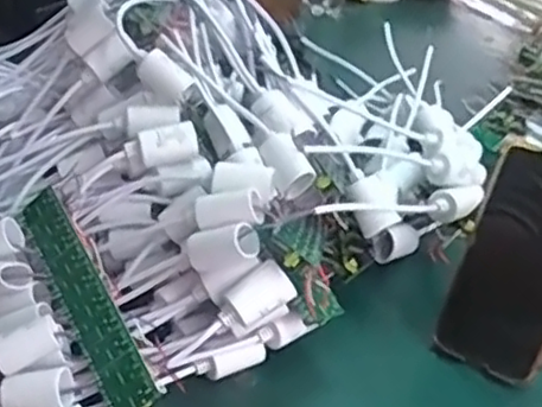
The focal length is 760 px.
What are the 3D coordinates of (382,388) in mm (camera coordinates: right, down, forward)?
(80, 135, 556)

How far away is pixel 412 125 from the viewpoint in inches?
28.70

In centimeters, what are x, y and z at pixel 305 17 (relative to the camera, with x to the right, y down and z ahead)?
(4.9, -27.9, 116.0)

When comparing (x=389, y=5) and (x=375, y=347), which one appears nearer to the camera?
(x=375, y=347)

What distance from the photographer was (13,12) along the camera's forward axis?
1.045m

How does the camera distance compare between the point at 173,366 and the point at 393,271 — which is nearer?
the point at 173,366

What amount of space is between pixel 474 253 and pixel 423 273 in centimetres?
11.0

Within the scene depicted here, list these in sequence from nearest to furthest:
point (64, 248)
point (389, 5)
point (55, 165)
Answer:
point (64, 248), point (55, 165), point (389, 5)

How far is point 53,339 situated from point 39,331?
0.45 inches

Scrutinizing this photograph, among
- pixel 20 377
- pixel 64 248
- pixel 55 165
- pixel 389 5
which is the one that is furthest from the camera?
pixel 389 5

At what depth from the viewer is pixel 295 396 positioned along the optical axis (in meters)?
0.544

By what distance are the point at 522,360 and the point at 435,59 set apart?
0.594 m

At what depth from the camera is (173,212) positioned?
55.2 cm

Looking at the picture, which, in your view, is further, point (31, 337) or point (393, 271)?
point (393, 271)

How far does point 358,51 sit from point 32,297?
741 mm

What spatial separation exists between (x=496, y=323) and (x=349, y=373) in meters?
0.113

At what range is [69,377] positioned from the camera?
0.498 m

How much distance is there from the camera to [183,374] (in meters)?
0.530

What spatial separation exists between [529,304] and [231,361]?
0.216 m

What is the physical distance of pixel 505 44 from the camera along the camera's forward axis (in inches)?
44.69

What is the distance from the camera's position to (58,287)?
553mm

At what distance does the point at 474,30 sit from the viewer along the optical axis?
47.15 inches

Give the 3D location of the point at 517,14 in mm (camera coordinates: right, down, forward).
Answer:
(376, -290, 1228)
